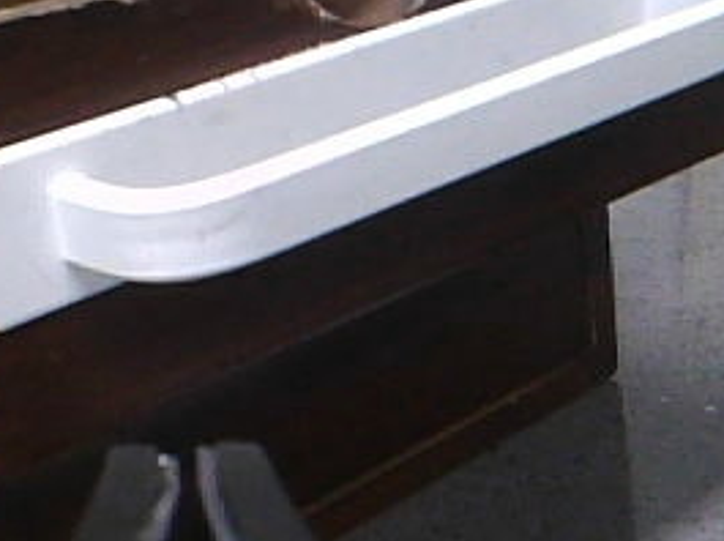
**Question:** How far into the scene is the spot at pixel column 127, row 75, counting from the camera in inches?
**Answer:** 9.0

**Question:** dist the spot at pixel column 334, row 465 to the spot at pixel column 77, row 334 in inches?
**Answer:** 7.2

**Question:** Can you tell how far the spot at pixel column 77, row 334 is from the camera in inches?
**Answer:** 9.1

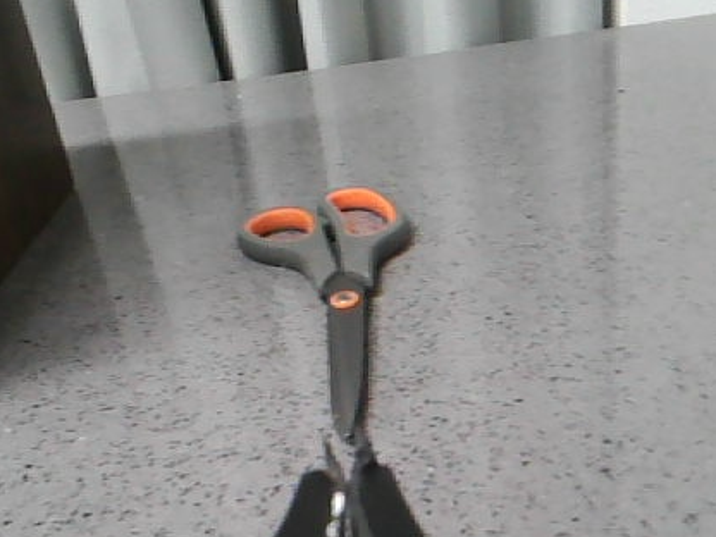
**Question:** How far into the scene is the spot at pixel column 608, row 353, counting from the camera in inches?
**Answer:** 11.3

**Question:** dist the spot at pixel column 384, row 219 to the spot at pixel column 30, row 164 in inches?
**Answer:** 7.7

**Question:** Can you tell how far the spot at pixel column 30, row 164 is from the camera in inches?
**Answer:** 17.9

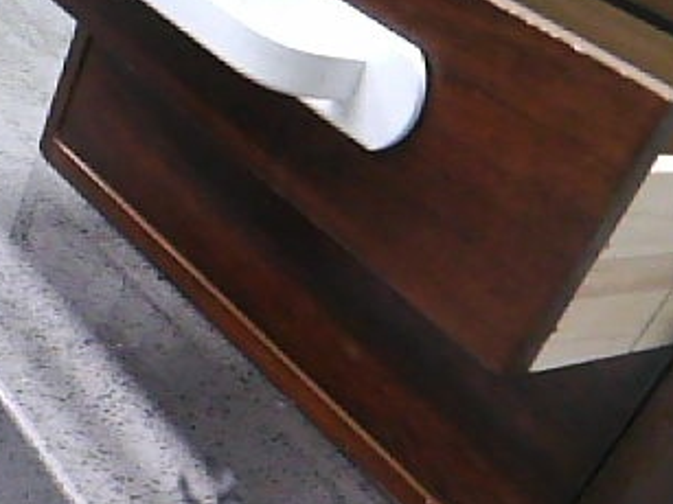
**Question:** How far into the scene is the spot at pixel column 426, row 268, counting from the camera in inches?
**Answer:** 11.4

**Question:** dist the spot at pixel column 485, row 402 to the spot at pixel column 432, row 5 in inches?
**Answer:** 6.0

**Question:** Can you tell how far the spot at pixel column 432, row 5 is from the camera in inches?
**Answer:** 11.2

